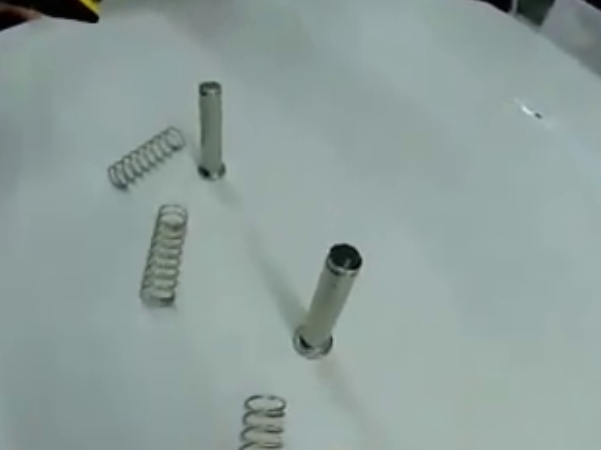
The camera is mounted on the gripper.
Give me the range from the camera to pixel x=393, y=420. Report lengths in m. around 0.148m
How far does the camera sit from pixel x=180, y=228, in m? around 0.199m
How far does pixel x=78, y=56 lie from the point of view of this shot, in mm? around 350mm
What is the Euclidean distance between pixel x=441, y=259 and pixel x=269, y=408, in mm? around 124mm
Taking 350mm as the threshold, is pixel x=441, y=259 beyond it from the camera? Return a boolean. false
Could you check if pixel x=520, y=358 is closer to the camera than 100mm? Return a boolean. false
